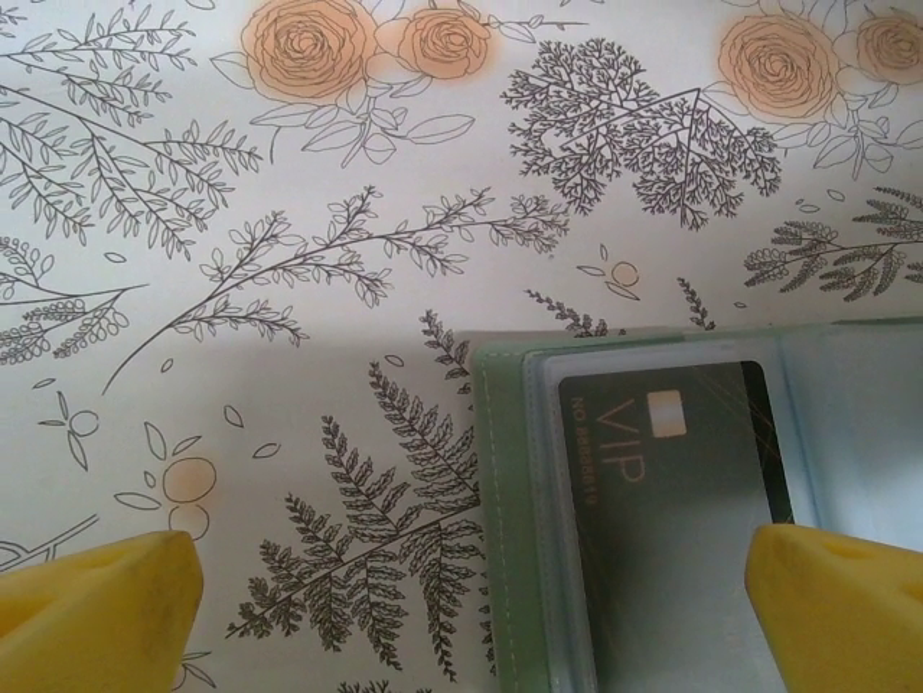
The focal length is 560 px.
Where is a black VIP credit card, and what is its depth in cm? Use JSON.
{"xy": [674, 462], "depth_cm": 13.4}
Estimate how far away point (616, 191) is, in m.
0.163
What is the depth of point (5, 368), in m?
0.141
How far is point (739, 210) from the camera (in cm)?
16.4
